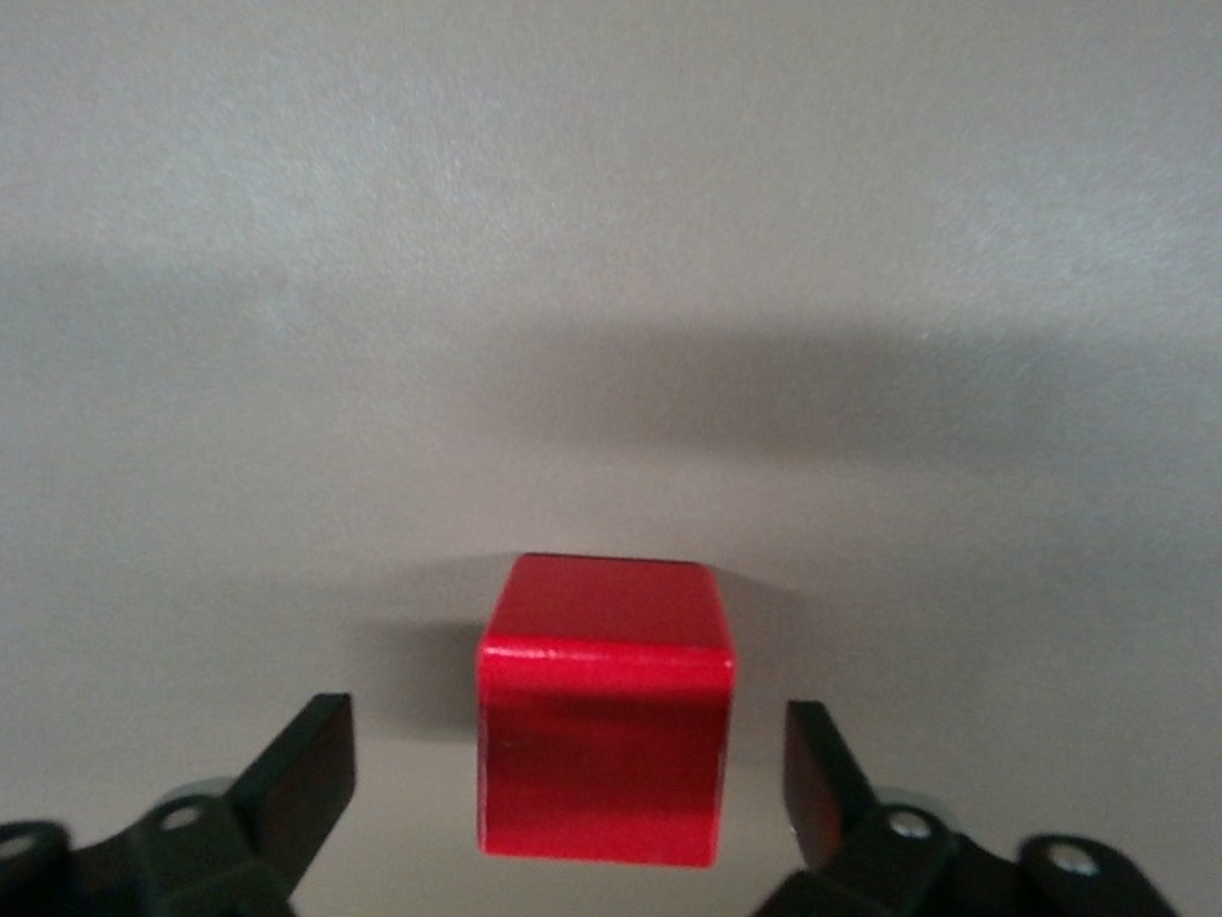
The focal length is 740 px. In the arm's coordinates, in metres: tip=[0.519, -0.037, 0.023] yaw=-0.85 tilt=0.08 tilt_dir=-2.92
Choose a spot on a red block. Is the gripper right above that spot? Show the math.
Red block: at (602, 734)
Spot straight below the gripper: (570, 746)
Error right in the image ≈ 0.008 m
Error up in the image ≈ 0.013 m
Image right, in the arm's axes = (cos(yaw), sin(yaw)) = (cos(-0.85), sin(-0.85)) = (0.660, -0.751)
Image up, in the arm's axes = (-sin(yaw), cos(yaw)) = (0.751, 0.660)
Move = error right * image right + error up * image up = 0.008 * (0.660, -0.751) + 0.013 * (0.751, 0.660) = (0.015, 0.003) m
New position = tip + move = (0.519, -0.037) + (0.015, 0.003) = (0.534, -0.034) m
Distance to move = sqrt(0.015^2 + 0.003^2) = 0.015 m
Lined up (within 0.02 m)? 0.015 < 0.02, so yes
